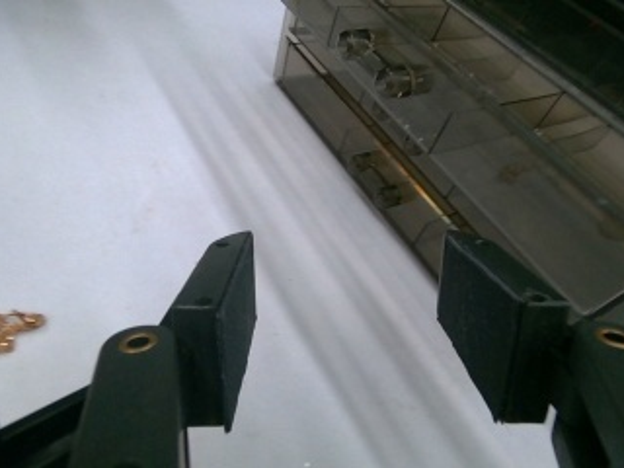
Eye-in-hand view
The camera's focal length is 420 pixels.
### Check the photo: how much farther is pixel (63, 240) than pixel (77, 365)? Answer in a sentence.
My estimate is 2.8 cm.

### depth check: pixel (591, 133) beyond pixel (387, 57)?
No

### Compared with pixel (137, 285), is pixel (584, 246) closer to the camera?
Yes

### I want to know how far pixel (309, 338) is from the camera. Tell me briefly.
Roughly 17.5 cm from the viewpoint.

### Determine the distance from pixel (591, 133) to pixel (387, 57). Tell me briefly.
Best guess: 9.1 cm.

